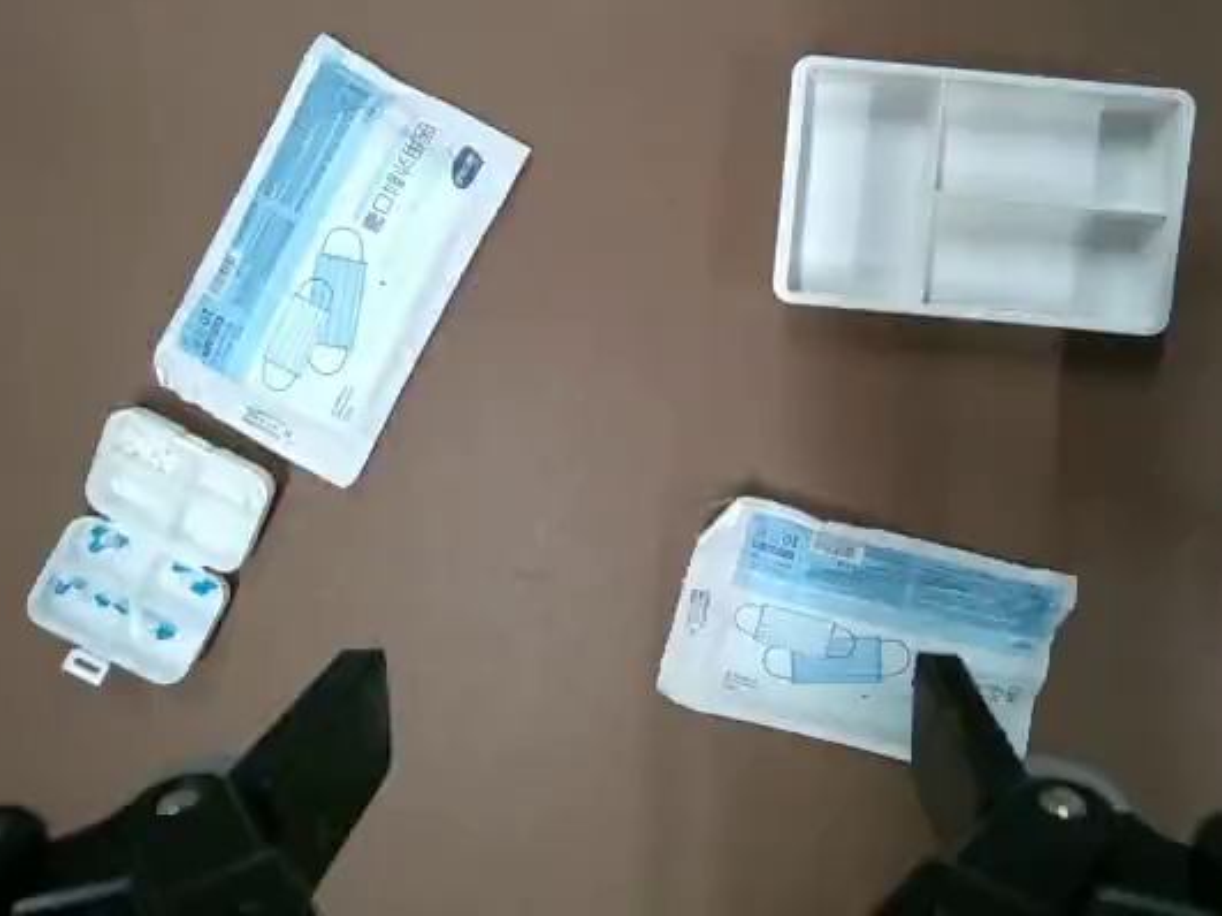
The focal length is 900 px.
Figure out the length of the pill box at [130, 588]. 175 mm
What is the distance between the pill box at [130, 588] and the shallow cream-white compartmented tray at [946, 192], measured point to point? 578 mm
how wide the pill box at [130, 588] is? 110 mm
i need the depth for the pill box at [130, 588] 571 mm
